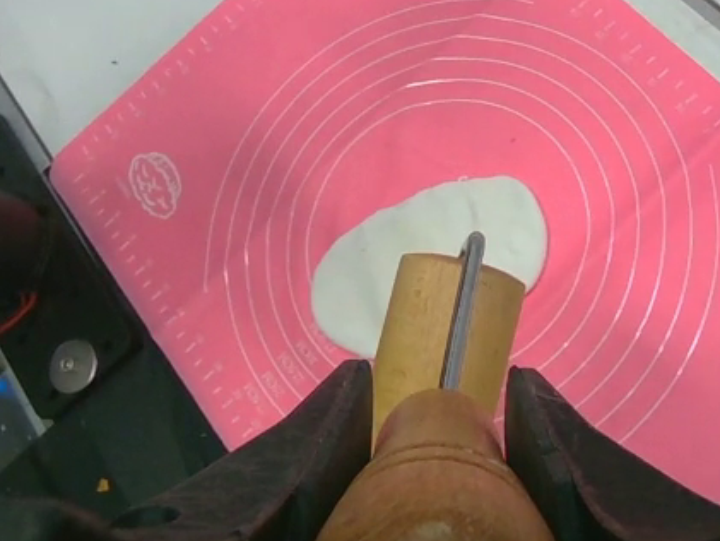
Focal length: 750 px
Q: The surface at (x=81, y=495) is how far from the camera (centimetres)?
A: 40.8 centimetres
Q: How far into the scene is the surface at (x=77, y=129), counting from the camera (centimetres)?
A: 47.7 centimetres
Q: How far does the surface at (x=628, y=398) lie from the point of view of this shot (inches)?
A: 12.6 inches
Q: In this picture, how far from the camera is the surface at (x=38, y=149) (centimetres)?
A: 48.4 centimetres
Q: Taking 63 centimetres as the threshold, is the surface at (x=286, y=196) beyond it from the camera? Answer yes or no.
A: no
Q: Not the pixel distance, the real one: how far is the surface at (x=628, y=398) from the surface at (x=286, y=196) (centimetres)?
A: 20.7 centimetres
